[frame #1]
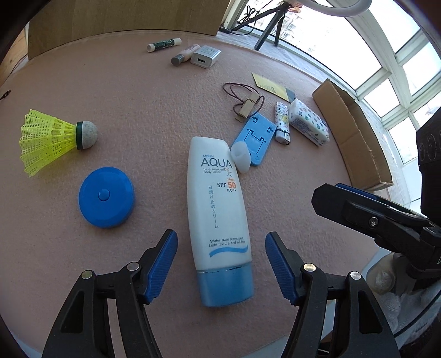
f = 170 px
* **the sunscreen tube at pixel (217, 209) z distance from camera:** 124 mm.
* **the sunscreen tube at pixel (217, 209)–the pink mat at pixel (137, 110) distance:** 141 mm.
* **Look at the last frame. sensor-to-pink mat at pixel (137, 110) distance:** 158 mm.
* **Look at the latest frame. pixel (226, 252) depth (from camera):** 113 mm.
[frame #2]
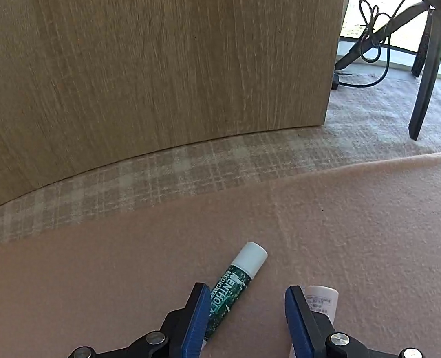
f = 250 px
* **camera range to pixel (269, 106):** 198 mm.
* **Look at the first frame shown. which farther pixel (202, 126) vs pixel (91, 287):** Pixel (202, 126).
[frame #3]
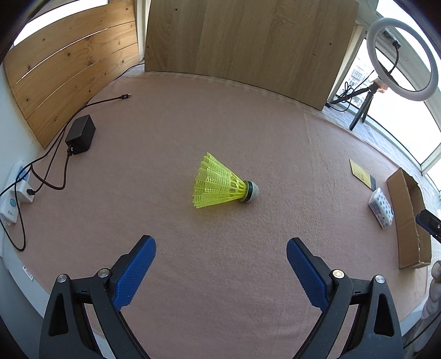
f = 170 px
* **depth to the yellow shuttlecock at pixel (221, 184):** 181 mm.
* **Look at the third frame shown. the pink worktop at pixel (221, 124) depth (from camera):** 295 mm.
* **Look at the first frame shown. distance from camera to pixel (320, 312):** 43 mm.
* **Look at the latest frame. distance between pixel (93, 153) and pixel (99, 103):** 185 mm.
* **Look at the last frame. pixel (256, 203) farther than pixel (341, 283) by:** 168 mm.
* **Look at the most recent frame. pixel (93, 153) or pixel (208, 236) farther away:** Pixel (93, 153).
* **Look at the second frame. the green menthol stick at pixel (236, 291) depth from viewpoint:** 129 mm.
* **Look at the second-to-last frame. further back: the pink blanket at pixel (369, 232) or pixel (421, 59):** Pixel (421, 59).
